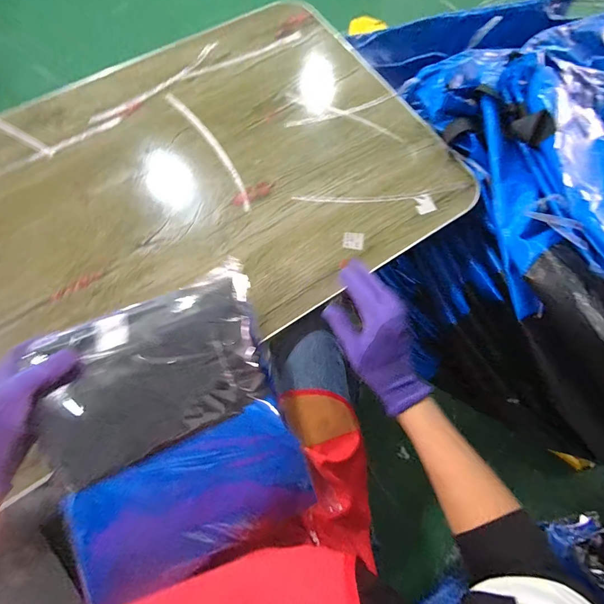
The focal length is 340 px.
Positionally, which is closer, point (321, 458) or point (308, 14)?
point (321, 458)

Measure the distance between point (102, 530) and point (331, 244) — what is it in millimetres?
426

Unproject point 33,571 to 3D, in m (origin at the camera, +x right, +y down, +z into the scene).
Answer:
(-0.469, 0.471, 0.624)

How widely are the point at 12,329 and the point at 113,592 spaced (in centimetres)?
35.3

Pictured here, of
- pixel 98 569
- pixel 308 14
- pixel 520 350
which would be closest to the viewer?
pixel 98 569

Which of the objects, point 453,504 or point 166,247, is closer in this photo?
point 453,504

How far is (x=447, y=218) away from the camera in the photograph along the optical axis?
522mm

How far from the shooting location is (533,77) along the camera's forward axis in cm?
50.7

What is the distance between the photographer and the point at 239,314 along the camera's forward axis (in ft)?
1.325

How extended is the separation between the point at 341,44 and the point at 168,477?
79.0 cm

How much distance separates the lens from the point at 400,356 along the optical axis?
15.76 inches

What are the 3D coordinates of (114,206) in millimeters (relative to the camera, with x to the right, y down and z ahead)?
(-297, -154, 535)

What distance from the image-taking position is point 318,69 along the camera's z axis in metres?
0.625

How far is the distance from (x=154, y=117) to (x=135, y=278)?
301mm

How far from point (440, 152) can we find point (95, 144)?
1.947 ft

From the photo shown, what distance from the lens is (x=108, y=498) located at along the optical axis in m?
0.334

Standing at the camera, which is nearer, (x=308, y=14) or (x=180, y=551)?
(x=180, y=551)

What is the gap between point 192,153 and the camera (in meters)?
0.561

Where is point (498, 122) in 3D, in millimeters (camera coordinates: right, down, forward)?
(325, -297, 534)

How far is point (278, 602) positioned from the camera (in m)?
0.257

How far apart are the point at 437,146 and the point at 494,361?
1.316 ft

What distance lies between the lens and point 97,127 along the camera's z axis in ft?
1.907

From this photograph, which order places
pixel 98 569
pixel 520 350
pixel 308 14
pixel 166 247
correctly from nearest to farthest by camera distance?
pixel 98 569 < pixel 166 247 < pixel 520 350 < pixel 308 14
